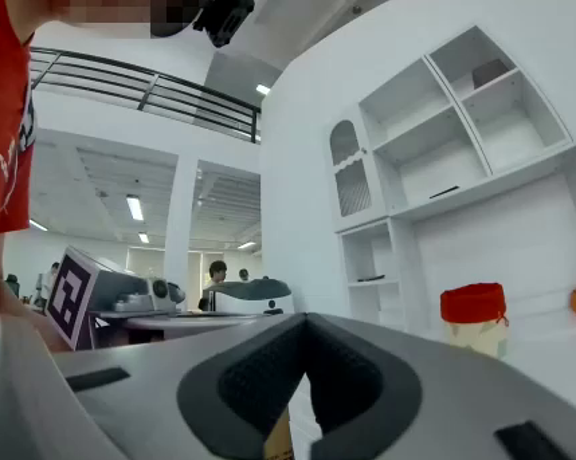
For the point at (x=391, y=87) versus the point at (x=255, y=124), closer to the camera is the point at (x=391, y=87).
The scene depth at the point at (x=184, y=109) is 8 ft.
In terms of distance to the camera, between the point at (x=449, y=44) and the point at (x=227, y=196) the larger belongs to the point at (x=227, y=196).
The camera is separated from the point at (x=155, y=187) by 9 ft.
Measured from the camera, the point at (x=277, y=201) is 6 ft away.
